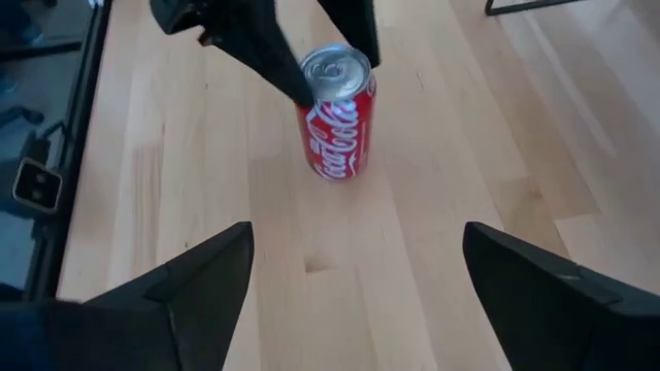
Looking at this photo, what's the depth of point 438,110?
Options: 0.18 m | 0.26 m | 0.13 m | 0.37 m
0.37 m
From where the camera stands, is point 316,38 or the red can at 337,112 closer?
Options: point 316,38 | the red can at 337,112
the red can at 337,112
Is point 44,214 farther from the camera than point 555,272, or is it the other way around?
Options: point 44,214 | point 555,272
point 44,214
